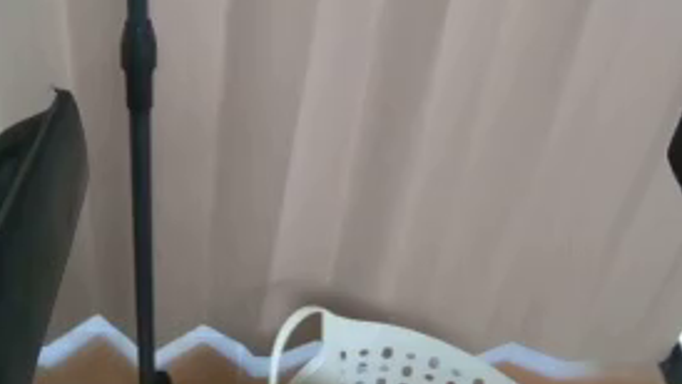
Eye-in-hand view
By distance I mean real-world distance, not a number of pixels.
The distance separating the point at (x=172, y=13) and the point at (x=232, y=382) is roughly 72 cm.
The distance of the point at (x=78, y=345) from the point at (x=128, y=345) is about 9 cm.
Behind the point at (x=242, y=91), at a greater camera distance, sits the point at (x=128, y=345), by 34 cm.
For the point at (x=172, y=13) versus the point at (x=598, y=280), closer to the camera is the point at (x=172, y=13).
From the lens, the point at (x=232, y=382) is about 148 cm away.
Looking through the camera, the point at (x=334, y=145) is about 122 cm away.
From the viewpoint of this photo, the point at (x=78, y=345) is 149 cm away.
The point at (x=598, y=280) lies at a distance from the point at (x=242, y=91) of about 74 cm.
